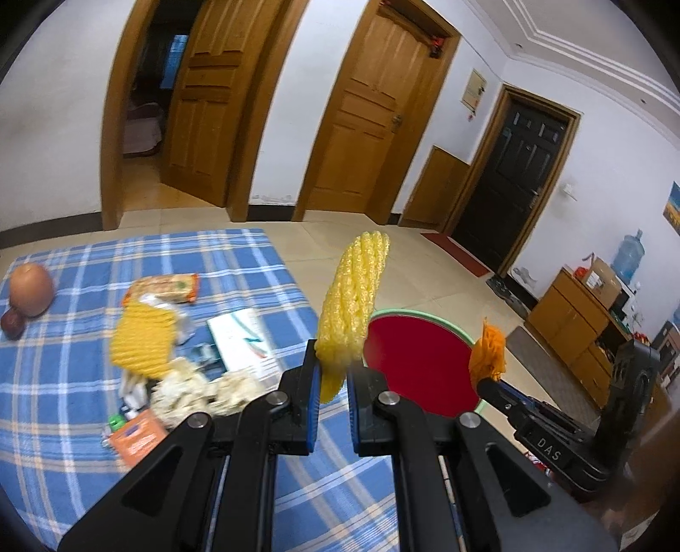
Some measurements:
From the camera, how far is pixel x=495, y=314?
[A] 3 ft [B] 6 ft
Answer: B
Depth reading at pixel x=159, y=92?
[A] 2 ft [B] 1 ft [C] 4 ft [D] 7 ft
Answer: D
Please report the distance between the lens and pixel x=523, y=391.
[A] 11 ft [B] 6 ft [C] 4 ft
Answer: C
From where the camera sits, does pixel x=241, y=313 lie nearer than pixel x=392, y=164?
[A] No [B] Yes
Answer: B
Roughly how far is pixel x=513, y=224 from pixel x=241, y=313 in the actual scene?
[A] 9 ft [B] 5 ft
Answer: A
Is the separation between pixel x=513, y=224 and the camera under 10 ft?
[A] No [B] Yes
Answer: B
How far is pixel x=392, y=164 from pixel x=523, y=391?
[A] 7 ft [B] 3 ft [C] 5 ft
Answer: A
